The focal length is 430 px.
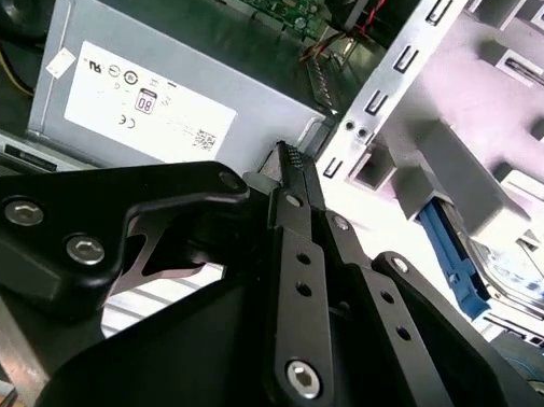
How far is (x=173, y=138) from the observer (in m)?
0.217

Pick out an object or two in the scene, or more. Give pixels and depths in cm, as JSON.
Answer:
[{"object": "box", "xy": [184, 61], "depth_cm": 19.6}]

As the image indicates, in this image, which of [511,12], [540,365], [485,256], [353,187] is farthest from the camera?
[540,365]

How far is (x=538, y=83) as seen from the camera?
0.350 metres

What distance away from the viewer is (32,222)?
0.073 metres

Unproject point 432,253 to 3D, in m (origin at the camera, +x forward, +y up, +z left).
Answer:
(0.456, -0.053, -0.169)

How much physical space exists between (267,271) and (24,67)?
0.308 metres

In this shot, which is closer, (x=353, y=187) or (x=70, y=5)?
(x=70, y=5)

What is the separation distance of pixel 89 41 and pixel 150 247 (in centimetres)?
13.7

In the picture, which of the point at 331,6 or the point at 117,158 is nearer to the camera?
the point at 117,158

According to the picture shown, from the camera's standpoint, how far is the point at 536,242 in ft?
1.290

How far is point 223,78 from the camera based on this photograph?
0.657ft

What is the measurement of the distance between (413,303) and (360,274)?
0.74 inches

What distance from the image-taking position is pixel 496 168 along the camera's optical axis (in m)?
0.391

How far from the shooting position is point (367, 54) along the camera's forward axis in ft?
0.837

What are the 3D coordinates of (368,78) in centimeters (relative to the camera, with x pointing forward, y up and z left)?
(18.9, 5.6, -4.3)

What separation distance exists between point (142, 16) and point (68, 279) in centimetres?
16.3

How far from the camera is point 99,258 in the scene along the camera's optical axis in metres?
0.072
